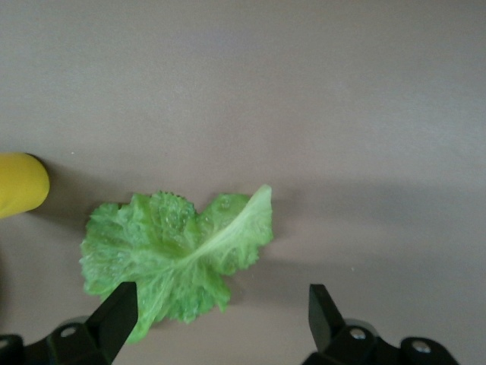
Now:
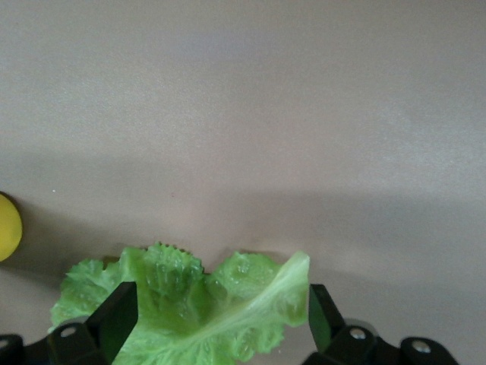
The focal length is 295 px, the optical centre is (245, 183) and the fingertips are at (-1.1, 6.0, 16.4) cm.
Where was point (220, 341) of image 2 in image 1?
[210, 261]
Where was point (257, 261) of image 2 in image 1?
[236, 198]
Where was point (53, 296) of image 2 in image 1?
[80, 235]
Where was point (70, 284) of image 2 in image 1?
[93, 224]
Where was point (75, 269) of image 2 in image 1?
[97, 211]
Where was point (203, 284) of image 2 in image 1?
[195, 221]
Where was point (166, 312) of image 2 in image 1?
[168, 242]
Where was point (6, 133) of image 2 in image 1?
[32, 107]
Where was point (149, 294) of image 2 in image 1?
[154, 229]
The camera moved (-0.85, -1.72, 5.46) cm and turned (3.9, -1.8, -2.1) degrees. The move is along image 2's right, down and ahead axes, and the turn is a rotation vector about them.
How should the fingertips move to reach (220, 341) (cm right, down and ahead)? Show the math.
Same point in image 1: (210, 261)
Lens distortion: small
With the camera's turn undone = (210, 261) rotated by (-3.9, 1.8, 2.1) degrees = (215, 281)
Parallax in y = 281 - 341 = -60 px
Pixels from centre = 281 - 183 = 98 px
Depth = (focal length × move down - pixels from centre × move ahead) / parallax = (295 × (-1.72) - 98 × 5.46) / (-60) = (-507.4 - 535.08) / (-60) = -1042.48 / (-60) = 17.4 cm
Right of the camera = (x - centre x) × depth / focal length = (220 - 245) × 17.4 / 295 = -1.5 cm
Down from the camera = (y - centre y) × depth / focal length = (341 - 183) × 17.4 / 295 = 9.3 cm
From the fingertips = (right, down, depth) - fingertips = (-1.5, 9.3, 17.4) - (-1.1, 6.0, 16.4) = (-0.4, 3.3, 1.0) cm
Would closing now pinch that exact spot? no
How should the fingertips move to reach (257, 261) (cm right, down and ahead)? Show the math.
Same point in image 1: (236, 198)
Lens distortion: small
With the camera's turn undone = (236, 198) rotated by (-3.9, 1.8, 2.1) degrees = (244, 218)
Parallax in y = 218 - 261 = -43 px
Pixels from centre = 218 - 183 = 35 px
Depth = (focal length × move down - pixels from centre × move ahead) / parallax = (295 × (-1.72) - 35 × 5.46) / (-43) = (-507.4 - 191.1) / (-43) = -698.5 / (-43) = 16.2 cm
Right of the camera = (x - centre x) × depth / focal length = (257 - 245) × 16.2 / 295 = 0.7 cm
Down from the camera = (y - centre y) × depth / focal length = (261 - 183) × 16.2 / 295 = 4.3 cm
From the fingertips = (right, down, depth) - fingertips = (0.7, 4.3, 16.2) - (-1.1, 6.0, 16.4) = (1.8, -1.7, -0.2) cm
Would closing now pinch that exact spot? maybe
